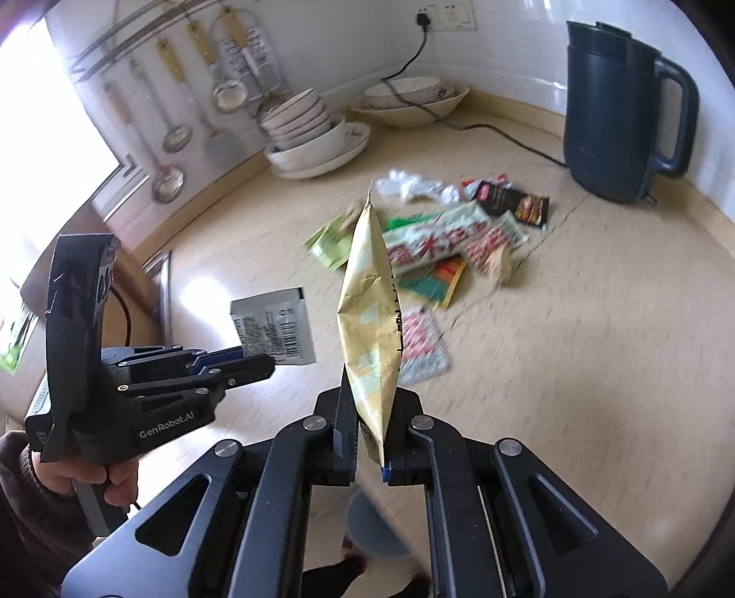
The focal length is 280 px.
How much distance lies between the yellow bag at 368,295 and point 439,330, point to point in centimetres?
Answer: about 17.1 centimeters
distance camera the yellow bag at 368,295
Measure in centimetres.
Answer: about 8.2 centimeters
I'm trying to figure out how much farther back point 594,258 is than point 359,357. Any idea in centimetres?
Answer: about 14.6 centimeters
How far does the camera sit from point 547,238 in centimetres?
Answer: about 25.9 centimeters
Point 439,330 is how far from the camera in centimetres?
Answer: about 23.8 centimeters
Tell me the distance between point 554,264 and point 444,314. Measure in centimetres.
Answer: about 13.1 centimeters
Estimate depth: point 503,294. Measure in centimetres.
Answer: about 23.9 centimeters
Depth estimate for point 444,314, please. Measure in centimetres.
Answer: about 24.6 centimeters
